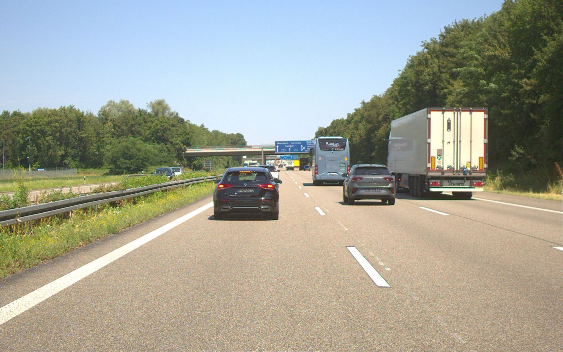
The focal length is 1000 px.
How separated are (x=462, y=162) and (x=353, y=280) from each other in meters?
29.5

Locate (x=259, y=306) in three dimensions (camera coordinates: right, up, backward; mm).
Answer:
(-223, -1456, -11030)

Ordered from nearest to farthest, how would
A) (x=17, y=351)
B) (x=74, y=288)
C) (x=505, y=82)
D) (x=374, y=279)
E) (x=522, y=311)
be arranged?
1. (x=17, y=351)
2. (x=522, y=311)
3. (x=74, y=288)
4. (x=374, y=279)
5. (x=505, y=82)

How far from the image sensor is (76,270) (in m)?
14.6

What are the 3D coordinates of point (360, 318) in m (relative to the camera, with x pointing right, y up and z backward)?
(0.83, -1.47, -10.21)

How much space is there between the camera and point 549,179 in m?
54.8

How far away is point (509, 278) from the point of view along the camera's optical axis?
45.1 ft

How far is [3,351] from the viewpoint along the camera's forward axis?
831 cm

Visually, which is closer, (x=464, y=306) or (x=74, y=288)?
(x=464, y=306)

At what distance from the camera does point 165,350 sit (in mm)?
8370

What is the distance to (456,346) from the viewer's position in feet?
28.3

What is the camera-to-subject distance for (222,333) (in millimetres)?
9159

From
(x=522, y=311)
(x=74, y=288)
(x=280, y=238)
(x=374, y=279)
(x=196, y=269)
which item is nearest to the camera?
(x=522, y=311)

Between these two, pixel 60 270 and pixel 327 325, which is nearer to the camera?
pixel 327 325

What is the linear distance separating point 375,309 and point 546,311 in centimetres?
181

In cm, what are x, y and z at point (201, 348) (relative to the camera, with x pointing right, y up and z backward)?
(-66, -149, -857)

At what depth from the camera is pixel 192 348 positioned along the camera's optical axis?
8.45m

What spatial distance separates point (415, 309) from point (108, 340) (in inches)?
141

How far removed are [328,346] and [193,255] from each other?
878 centimetres

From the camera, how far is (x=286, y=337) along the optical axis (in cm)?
904

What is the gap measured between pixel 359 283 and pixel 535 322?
3.41m

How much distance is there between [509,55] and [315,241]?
56.4m

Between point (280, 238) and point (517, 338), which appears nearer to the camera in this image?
point (517, 338)
